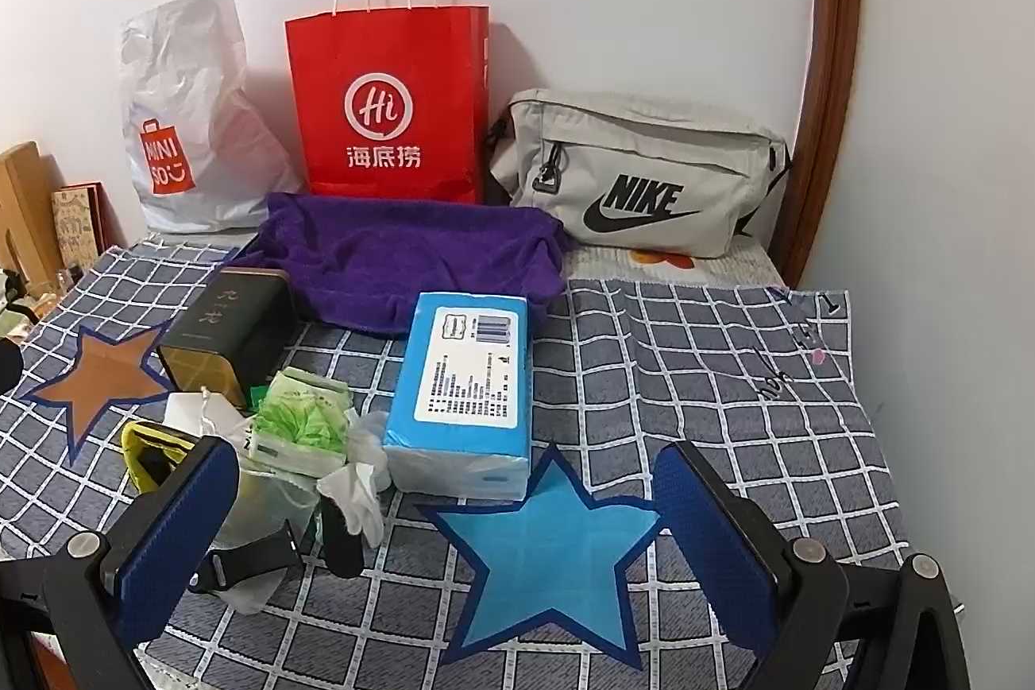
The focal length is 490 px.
Query: In this image, is the blue tissue pack narrower than 4 centimeters? Answer yes or no.
Result: no
Query: Given the blue tissue pack and the purple towel, return the one closer to the camera. Tell me briefly.
Result: Looks like the blue tissue pack.
